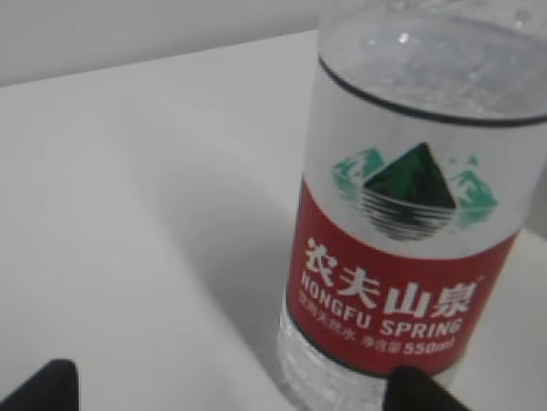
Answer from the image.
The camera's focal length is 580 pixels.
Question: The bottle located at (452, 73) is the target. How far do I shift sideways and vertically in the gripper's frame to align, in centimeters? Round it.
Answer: right by 4 centimeters and up by 6 centimeters

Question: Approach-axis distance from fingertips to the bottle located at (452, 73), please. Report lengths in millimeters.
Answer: 24 millimeters

